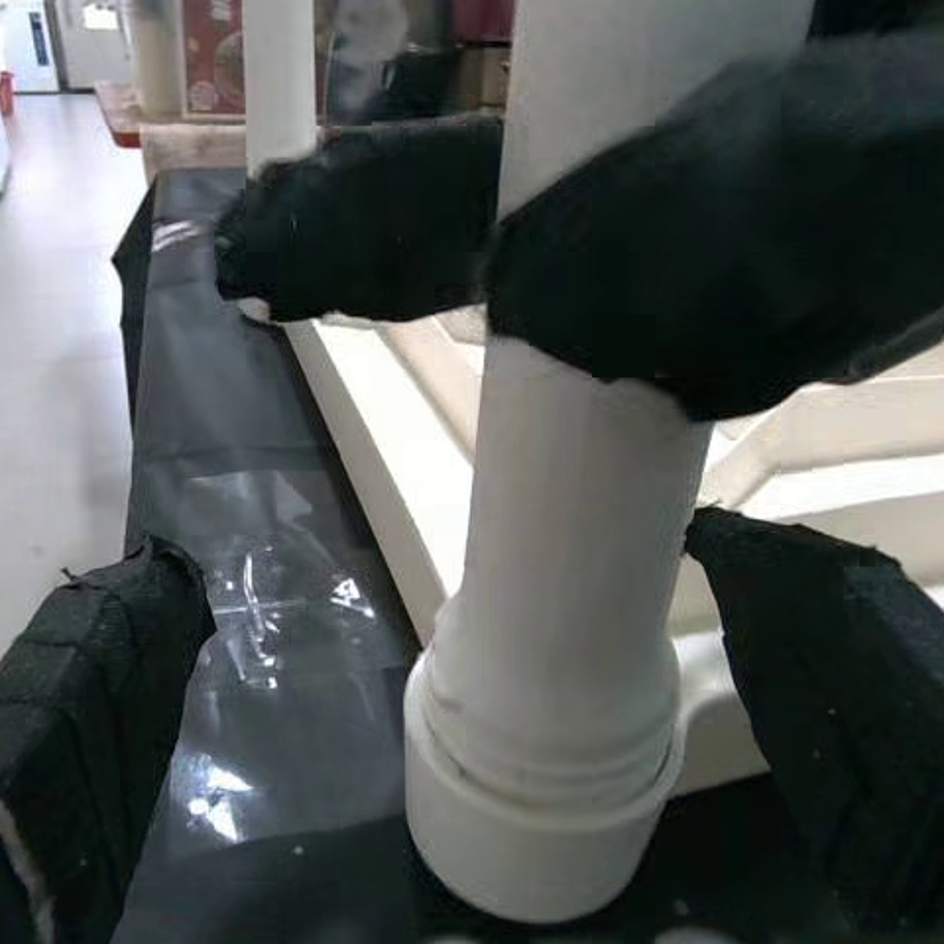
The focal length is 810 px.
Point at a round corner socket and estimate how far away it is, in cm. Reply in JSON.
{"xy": [524, 864], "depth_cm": 14.2}
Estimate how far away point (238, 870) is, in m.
0.17
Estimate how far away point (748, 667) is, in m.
0.09
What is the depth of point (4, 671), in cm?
7.0
